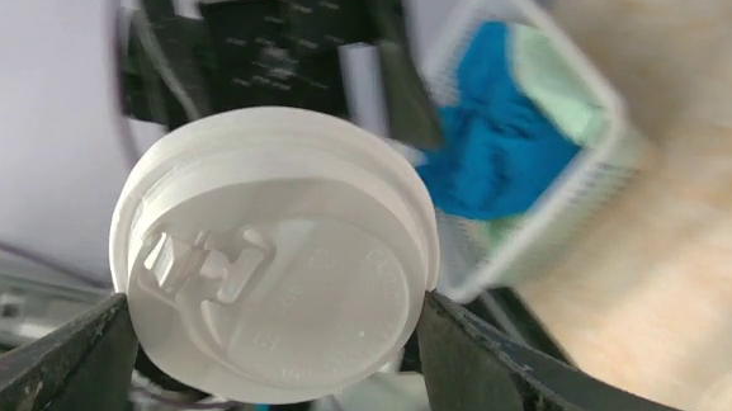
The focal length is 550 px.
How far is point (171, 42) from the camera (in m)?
0.248
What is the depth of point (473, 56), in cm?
70.8
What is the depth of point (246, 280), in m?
0.135
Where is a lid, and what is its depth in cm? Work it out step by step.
Position in the image: (275, 239)
Edges: (111, 254), (438, 254)
Span in pixels = 438 − 111 = 327 px
Real span ≈ 8.2 cm
Distance = focal length × real span ÷ span in pixels = 550 × 8.2 ÷ 327 = 13.8 cm
